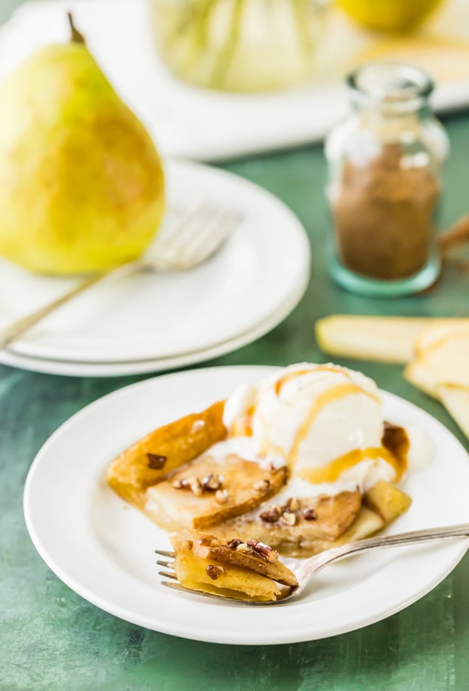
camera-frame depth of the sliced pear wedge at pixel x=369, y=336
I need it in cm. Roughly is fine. 65 cm
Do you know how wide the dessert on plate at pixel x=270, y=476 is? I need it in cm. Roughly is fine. 11 cm
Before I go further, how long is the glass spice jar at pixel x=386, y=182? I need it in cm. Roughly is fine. 11 cm
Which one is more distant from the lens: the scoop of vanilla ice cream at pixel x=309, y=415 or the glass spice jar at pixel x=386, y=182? The glass spice jar
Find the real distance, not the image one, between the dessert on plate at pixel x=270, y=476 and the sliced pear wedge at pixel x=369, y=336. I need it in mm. 139 mm
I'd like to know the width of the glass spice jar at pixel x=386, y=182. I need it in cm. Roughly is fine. 5 cm
